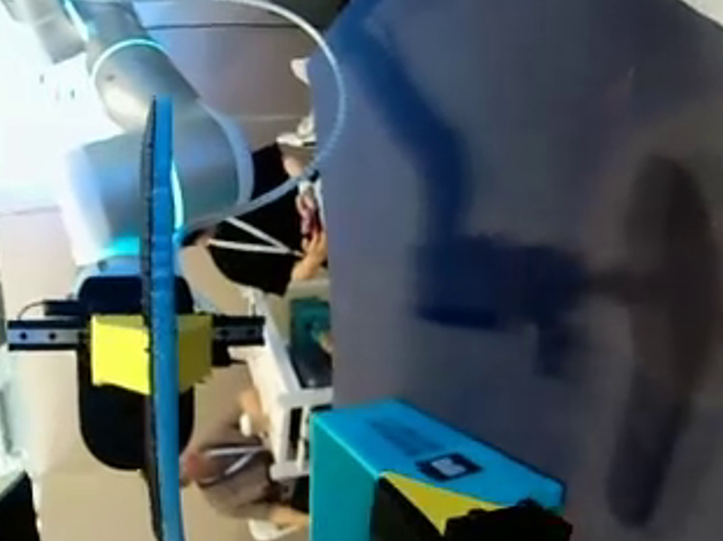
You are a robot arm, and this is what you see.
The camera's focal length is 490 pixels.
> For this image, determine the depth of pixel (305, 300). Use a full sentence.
From the viewpoint of this photo, pixel (305, 300) is 224 cm away.
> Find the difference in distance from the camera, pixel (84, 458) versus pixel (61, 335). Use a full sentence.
Depth-wise, pixel (84, 458) exceeds pixel (61, 335) by 198 cm.
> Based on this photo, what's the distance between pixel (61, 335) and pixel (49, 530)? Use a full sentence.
Between pixel (61, 335) and pixel (49, 530), the distance is 253 cm.
